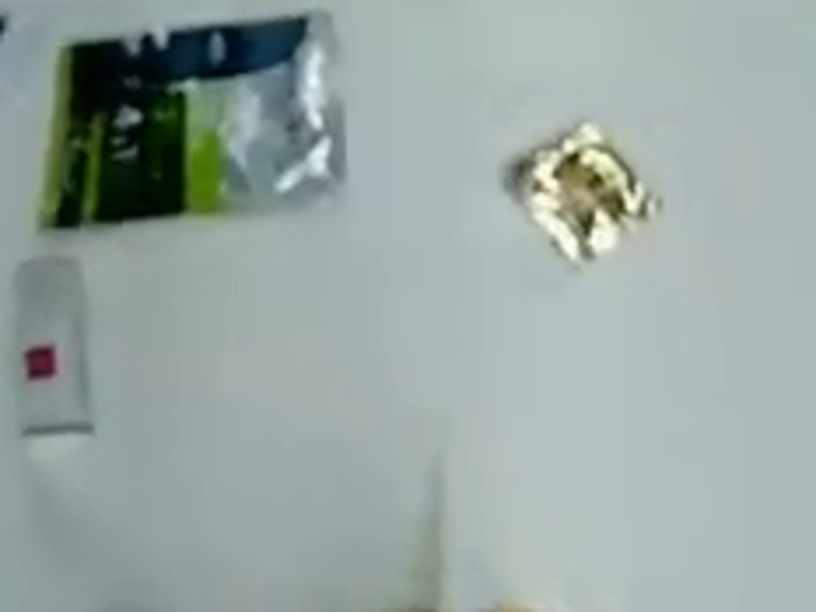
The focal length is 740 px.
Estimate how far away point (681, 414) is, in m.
0.331
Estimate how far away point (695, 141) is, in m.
0.386
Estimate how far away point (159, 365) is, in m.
0.311
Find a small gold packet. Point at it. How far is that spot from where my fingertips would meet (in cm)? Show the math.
Where the fingertips would meet: at (524, 588), depth ≈ 12.8 cm
Small gold packet: at (579, 190), depth ≈ 36.5 cm
Forward = object depth − fingertip depth = 36.5 − 12.8 = 23.7 cm
Right of the fingertips ≈ 4.7 cm
Down from the fingertips ≈ -10.5 cm
Straight-line distance = √(forward² + right² + down²) = √(23.7² + 4.7² + (-10.5)²) = 26.3 cm
